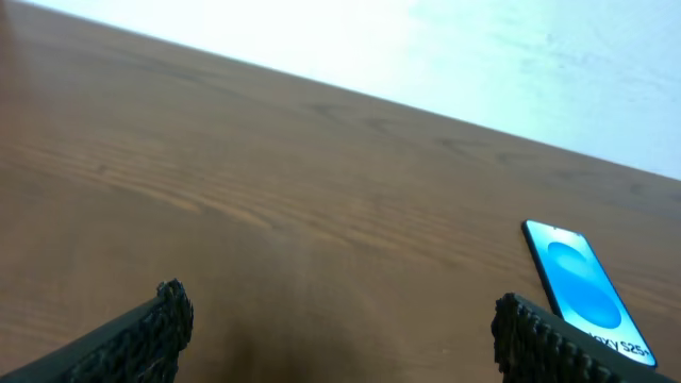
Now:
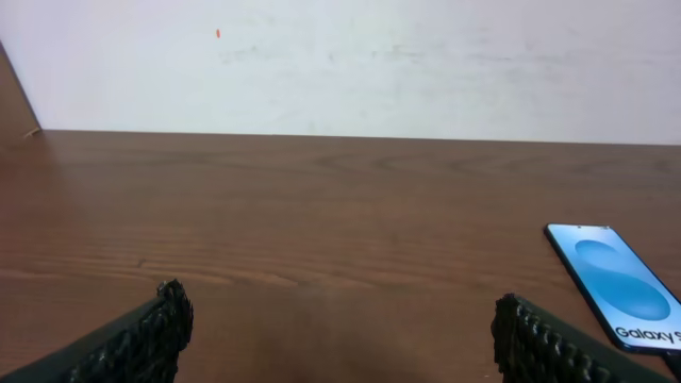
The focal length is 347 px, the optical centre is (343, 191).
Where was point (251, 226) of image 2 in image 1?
[231, 157]
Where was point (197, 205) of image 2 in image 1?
[175, 123]
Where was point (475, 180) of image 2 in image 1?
[465, 162]
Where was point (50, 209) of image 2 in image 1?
[1, 88]
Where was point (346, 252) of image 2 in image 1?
[326, 205]
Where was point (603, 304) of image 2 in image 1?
[564, 305]
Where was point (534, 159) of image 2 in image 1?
[525, 155]
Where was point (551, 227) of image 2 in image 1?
[529, 223]
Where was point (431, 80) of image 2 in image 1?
[446, 50]
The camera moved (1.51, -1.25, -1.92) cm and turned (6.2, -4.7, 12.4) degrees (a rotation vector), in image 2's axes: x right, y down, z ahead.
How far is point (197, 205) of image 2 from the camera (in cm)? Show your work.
In image 1: (175, 123)
Lens distortion: small
With the camera's turn undone = (175, 123) rotated by (-6.2, 4.7, -12.4) degrees = (204, 196)
Parallax in y = 196 - 205 = -9 px, too small to triangulate
Estimated depth ~ 42.4 cm
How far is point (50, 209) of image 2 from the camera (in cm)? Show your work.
In image 1: (1, 88)
Lens distortion: small
With the camera's turn undone = (1, 88) rotated by (-6.2, 4.7, -12.4) degrees = (48, 199)
Parallax in y = 199 - 209 = -10 px
Pixels from centre = 199 - 191 = 8 px
Depth = (focal length * move down - pixels from centre * move ahead) / parallax = (347 * (-1.25) - 8 * (-1.92)) / (-10) = (-433.75 - (-15.36)) / (-10) = -418.39 / (-10) = 41.8 cm
